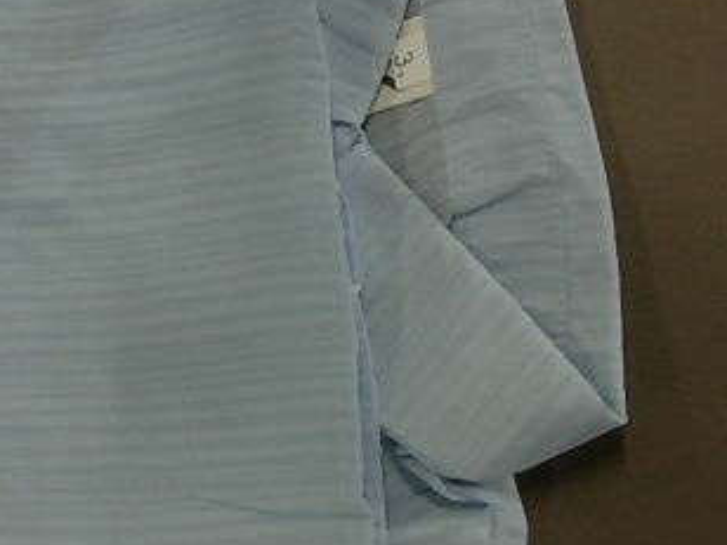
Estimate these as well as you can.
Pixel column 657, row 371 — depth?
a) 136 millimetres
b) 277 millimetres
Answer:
b
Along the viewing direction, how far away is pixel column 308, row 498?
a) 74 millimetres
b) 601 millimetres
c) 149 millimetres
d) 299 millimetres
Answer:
d
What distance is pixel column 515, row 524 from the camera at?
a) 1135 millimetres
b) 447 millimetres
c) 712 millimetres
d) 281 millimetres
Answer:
d
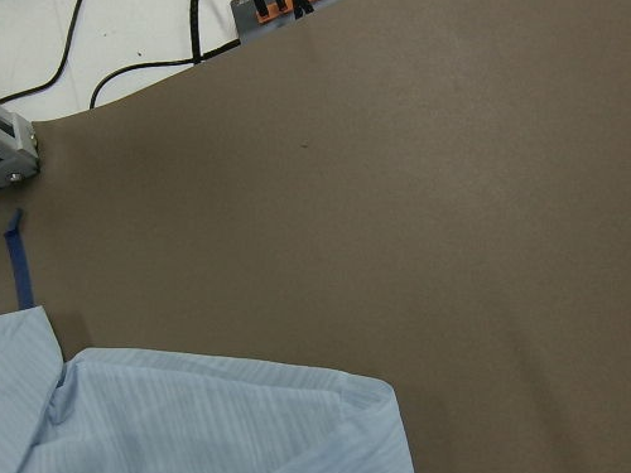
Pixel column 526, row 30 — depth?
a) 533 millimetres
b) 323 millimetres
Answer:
b
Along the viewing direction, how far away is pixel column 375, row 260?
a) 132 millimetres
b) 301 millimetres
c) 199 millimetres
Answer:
b
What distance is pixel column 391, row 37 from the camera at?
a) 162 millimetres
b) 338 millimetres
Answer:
b
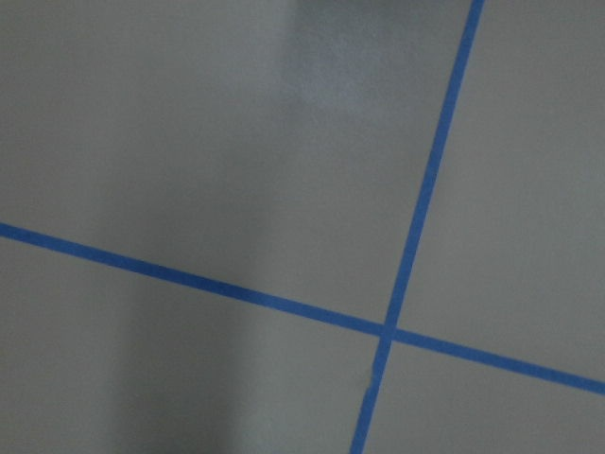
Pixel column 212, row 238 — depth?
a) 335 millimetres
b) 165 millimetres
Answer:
a
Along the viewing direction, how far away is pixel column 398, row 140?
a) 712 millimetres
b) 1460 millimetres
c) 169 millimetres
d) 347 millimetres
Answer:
d
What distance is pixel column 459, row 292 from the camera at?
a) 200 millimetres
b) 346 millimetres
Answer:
b
